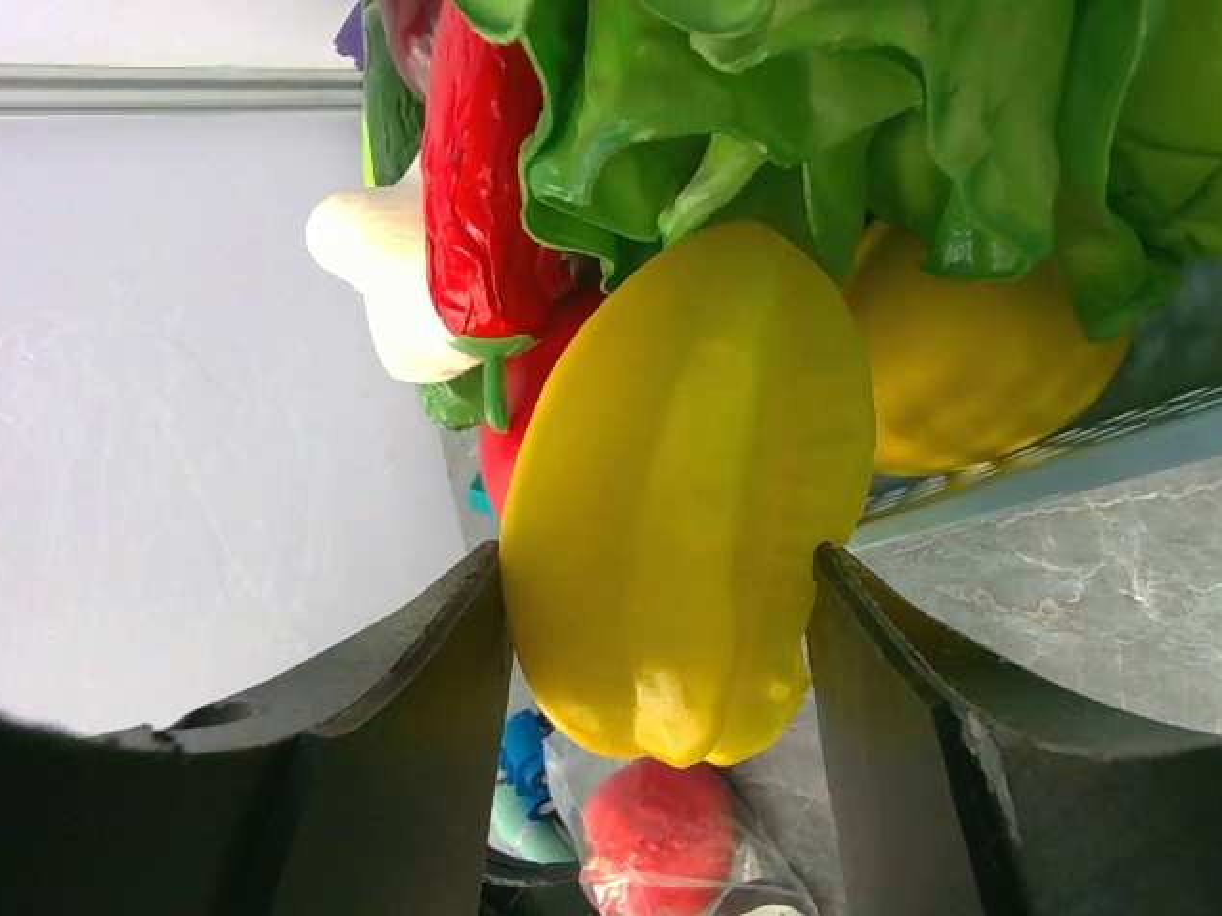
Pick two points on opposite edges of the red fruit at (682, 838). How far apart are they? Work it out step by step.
Physical size ≈ 7.4 cm
Opposite edges: (586, 838), (735, 838)
Apparent size = 735 − 586 = 149 px
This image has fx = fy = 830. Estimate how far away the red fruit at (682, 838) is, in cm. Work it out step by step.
Depth = focal length × physical size ÷ apparent size = 830 × 7.4 ÷ 149 = 41.2 cm
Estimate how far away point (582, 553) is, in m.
0.127
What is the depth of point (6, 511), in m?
0.662
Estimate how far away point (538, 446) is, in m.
0.131
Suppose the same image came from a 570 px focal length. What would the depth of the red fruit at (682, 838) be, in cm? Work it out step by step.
Depth = focal length × physical size ÷ apparent size = 570 × 7.4 ÷ 149 = 28.3 cm
